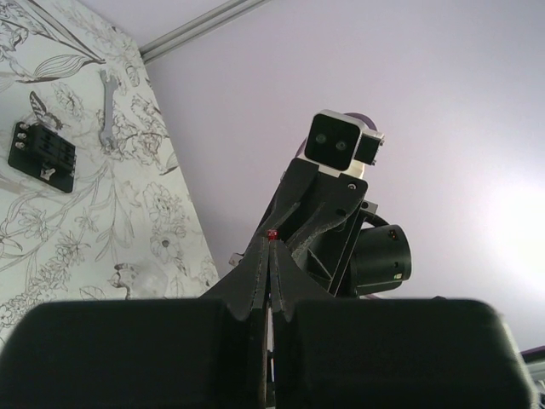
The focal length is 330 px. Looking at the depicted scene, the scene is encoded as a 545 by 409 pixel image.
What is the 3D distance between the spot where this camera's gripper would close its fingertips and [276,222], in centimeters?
4.0

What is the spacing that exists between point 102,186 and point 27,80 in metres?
0.175

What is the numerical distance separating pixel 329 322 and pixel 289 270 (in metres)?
0.070

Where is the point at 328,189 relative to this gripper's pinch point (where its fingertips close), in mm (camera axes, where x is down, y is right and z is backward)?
(-30, 47, -98)

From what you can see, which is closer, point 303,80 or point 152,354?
point 152,354

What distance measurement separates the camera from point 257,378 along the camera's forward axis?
63mm

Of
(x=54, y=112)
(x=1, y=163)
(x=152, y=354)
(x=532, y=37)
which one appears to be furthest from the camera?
(x=532, y=37)

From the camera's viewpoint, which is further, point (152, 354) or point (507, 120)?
point (507, 120)

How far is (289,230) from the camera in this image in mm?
210

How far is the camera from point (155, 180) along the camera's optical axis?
687 mm

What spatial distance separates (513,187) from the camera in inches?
29.62

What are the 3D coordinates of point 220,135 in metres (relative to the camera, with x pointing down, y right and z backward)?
(-0.176, -0.131, -0.840)

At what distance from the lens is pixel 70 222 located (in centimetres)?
44.8

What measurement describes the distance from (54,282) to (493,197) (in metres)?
0.860

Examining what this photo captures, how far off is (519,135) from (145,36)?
913mm

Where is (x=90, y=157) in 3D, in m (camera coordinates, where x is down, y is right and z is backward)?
(-0.078, -0.291, -0.529)

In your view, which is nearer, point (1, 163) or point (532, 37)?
point (1, 163)

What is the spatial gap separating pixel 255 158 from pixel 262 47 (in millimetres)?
281

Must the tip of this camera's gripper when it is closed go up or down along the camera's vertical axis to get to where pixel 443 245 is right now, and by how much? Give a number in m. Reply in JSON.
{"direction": "down", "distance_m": 0.077}

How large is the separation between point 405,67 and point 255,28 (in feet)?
1.251

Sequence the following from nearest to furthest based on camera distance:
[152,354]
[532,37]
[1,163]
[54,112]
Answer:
[152,354]
[1,163]
[54,112]
[532,37]

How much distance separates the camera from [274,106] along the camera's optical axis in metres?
0.826

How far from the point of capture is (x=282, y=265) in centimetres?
10.7

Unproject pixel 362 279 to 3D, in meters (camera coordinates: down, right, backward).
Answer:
(0.067, 0.082, -0.306)

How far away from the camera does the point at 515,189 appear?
29.61 inches

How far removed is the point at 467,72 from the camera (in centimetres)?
75.3

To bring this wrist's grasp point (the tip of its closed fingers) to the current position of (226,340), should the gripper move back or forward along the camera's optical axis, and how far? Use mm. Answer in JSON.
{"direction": "back", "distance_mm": 112}
